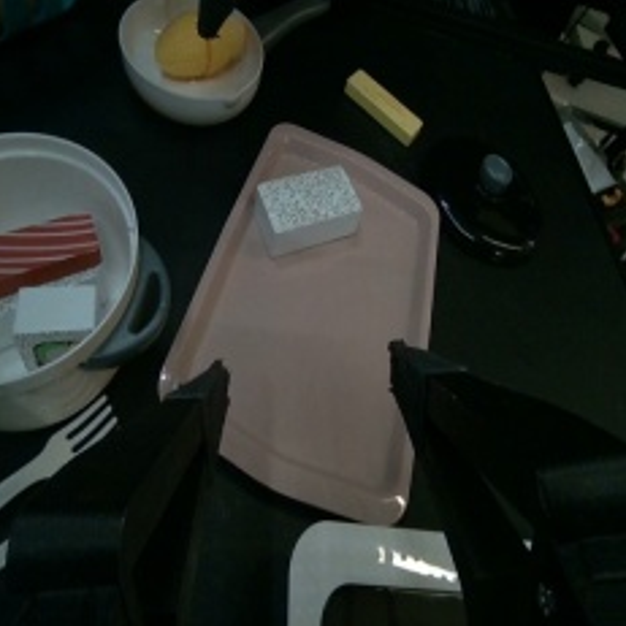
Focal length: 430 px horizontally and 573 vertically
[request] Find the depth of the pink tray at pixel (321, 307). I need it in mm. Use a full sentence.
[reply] The pink tray at pixel (321, 307) has a depth from the camera of 287 millimeters.
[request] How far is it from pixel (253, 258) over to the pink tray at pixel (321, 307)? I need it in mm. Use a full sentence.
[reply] As the crow flies, pixel (253, 258) to the pink tray at pixel (321, 307) is 53 millimeters.
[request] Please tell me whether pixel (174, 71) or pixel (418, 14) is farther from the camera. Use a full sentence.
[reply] Looking at pixel (174, 71) and pixel (418, 14), the one further back is pixel (418, 14).
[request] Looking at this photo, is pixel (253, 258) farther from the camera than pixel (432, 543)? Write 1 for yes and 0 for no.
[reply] 1
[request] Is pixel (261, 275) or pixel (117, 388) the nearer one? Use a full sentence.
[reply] Between pixel (261, 275) and pixel (117, 388), the lens is nearest to pixel (117, 388).
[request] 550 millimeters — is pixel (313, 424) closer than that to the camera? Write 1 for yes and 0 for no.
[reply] 1
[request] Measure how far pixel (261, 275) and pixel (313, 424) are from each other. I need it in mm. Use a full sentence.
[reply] The vector from pixel (261, 275) to pixel (313, 424) has a length of 85 millimeters.
